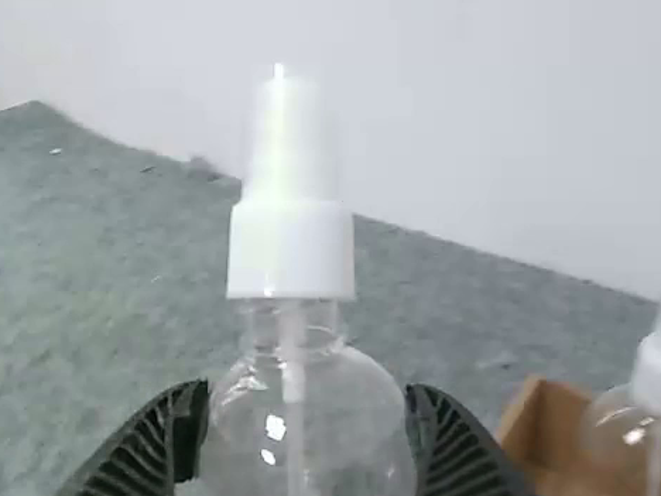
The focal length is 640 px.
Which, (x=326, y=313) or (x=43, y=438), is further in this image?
(x=43, y=438)

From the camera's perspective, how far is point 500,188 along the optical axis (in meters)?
0.431

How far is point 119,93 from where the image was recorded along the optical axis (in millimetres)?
576

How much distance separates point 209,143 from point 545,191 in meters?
0.282

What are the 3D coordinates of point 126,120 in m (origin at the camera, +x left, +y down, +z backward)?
(0.186, -0.115, -0.586)

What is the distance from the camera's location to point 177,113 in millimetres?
551

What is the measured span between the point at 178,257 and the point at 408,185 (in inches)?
6.76

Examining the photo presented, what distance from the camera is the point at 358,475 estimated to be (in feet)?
0.402

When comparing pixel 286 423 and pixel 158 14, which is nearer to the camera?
pixel 286 423

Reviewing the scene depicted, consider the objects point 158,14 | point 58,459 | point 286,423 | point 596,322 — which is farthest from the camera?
point 158,14

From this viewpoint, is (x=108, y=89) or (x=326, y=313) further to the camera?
(x=108, y=89)

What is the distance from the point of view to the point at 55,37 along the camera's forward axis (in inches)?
23.07

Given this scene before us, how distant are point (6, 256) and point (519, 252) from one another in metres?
0.339

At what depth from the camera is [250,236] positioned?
0.117 m

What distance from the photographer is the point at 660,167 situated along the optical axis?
0.376 m

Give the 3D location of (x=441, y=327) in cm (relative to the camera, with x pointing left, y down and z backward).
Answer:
(-6.5, 4.7, -37.4)

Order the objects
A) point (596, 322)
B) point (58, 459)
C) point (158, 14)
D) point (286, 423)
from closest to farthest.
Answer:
point (286, 423)
point (58, 459)
point (596, 322)
point (158, 14)

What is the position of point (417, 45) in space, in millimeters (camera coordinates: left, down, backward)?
(-57, -132, -422)

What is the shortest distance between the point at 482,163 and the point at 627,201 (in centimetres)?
9.3

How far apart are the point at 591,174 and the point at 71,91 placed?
1.529ft

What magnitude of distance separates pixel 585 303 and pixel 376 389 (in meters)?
0.305

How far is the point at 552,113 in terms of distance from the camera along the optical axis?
0.395 m

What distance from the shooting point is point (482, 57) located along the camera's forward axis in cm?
40.4
